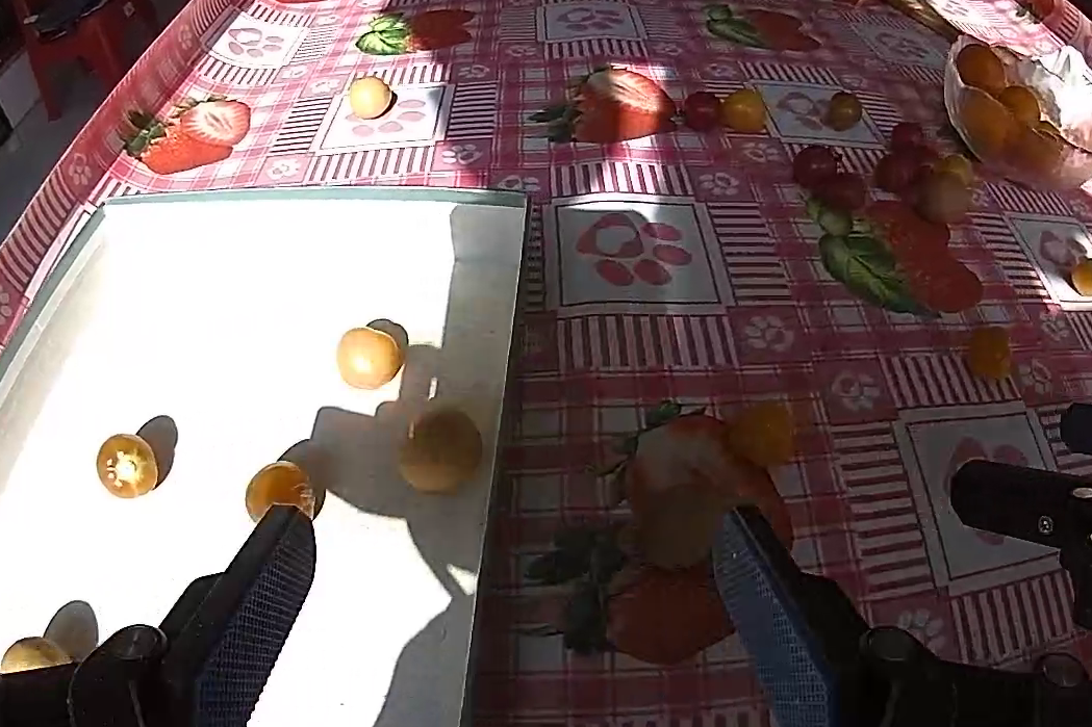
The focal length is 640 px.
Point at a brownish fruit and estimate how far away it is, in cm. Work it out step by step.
Location: (440, 456)
Endpoints: (416, 489), (465, 415)
Size in pixels = √((465 - 416)² + (489 - 415)²) = 89 px
Actual size ≈ 2.7 cm
Depth = focal length × actual size / size in pixels = 640 × 2.7 / 89 = 19.4 cm
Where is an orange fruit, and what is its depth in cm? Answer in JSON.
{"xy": [758, 432], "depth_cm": 19.1}
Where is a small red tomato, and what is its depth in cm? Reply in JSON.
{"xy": [701, 112], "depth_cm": 30.9}
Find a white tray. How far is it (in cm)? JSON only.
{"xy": [197, 310], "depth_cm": 24.9}
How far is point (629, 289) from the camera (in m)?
0.249
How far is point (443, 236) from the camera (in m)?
0.251
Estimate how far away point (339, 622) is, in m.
0.170
